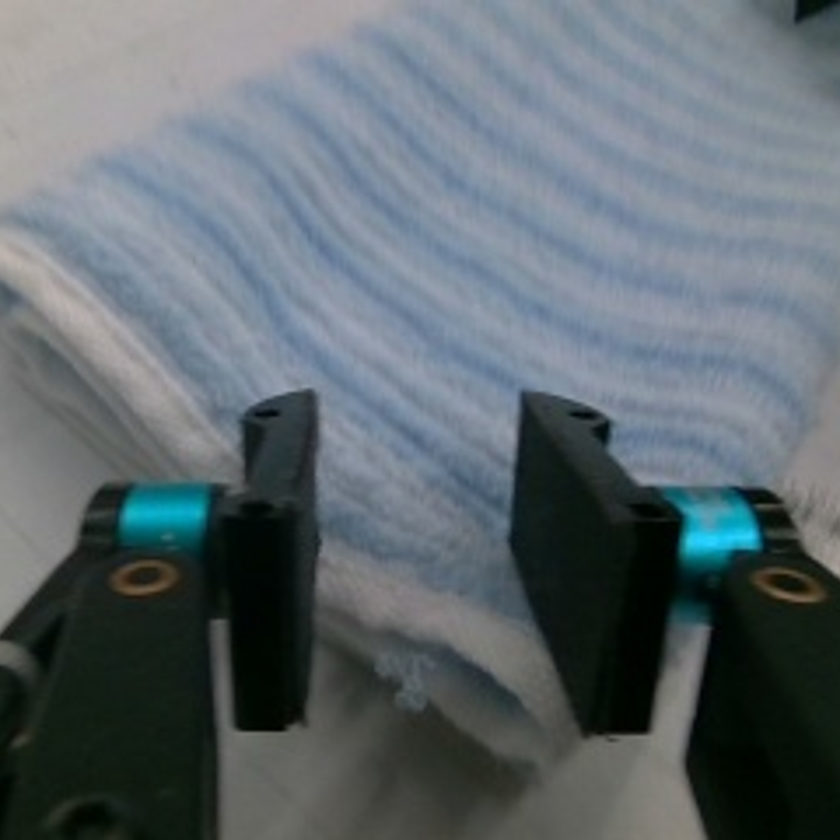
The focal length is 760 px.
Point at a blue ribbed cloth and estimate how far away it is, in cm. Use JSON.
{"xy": [568, 197], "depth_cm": 17.4}
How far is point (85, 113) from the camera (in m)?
0.180
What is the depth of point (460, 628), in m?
0.092
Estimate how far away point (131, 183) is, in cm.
12.6
